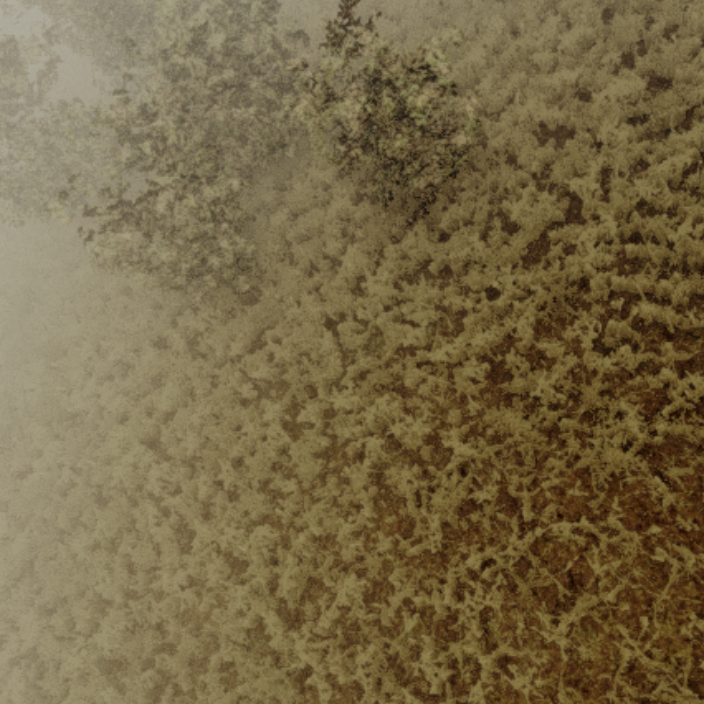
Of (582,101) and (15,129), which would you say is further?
(15,129)

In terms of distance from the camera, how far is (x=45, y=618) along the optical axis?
10467mm

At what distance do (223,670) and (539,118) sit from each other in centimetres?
1121

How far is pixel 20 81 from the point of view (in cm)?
1219

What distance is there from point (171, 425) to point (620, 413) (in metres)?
8.26

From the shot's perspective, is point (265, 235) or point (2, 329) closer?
point (265, 235)

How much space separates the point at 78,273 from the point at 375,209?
9.76m

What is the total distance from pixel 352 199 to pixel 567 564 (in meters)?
8.31

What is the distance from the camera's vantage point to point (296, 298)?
36.7ft

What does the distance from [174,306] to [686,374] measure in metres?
10.5

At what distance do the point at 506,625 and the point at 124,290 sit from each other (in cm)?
1228

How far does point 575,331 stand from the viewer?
332 inches

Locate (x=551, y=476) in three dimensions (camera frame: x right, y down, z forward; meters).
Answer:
(2.79, 1.77, 7.68)

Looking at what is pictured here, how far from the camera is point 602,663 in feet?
21.8

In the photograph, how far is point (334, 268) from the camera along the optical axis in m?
11.3

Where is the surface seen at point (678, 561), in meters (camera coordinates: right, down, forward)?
(3.99, 2.57, 6.76)

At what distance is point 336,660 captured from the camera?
759 cm

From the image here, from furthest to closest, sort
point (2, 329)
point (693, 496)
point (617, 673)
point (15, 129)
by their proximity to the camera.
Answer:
point (2, 329) > point (15, 129) > point (693, 496) > point (617, 673)

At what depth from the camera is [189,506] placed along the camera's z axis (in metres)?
10.3

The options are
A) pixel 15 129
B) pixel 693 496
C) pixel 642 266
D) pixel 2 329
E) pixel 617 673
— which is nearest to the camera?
pixel 617 673

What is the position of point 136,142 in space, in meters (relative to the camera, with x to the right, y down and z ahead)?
(-4.21, -4.06, 10.04)

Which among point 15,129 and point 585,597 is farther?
point 15,129

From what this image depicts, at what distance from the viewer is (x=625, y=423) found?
7.27m
